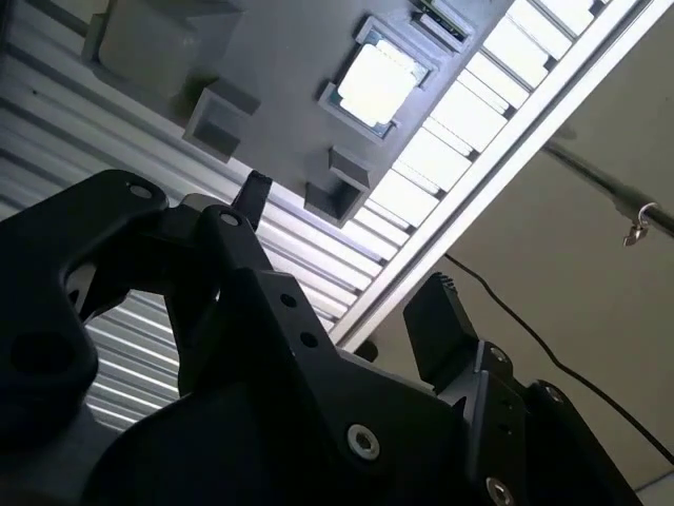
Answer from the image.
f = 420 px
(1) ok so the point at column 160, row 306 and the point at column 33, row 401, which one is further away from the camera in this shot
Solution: the point at column 160, row 306
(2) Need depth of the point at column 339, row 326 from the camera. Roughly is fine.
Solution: approx. 413 mm
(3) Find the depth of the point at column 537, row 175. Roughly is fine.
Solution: approx. 1194 mm
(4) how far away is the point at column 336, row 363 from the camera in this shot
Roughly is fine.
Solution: approx. 74 mm
